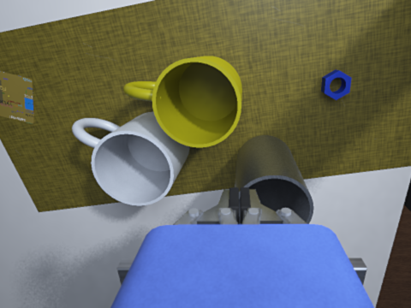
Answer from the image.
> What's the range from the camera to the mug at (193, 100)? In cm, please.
28.7 cm
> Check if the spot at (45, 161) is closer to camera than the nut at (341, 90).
no
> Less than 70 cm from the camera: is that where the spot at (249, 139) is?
yes
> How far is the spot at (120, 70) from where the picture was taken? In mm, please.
291 mm
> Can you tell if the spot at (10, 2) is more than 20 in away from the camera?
no
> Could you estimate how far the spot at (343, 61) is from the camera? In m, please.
0.252 m
